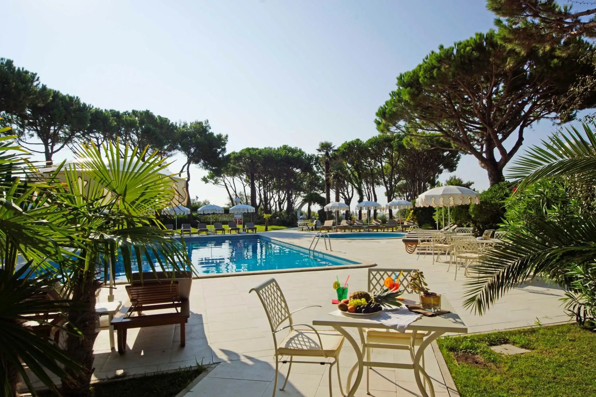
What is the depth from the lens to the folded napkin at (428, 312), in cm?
261.9
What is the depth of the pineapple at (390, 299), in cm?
271.7
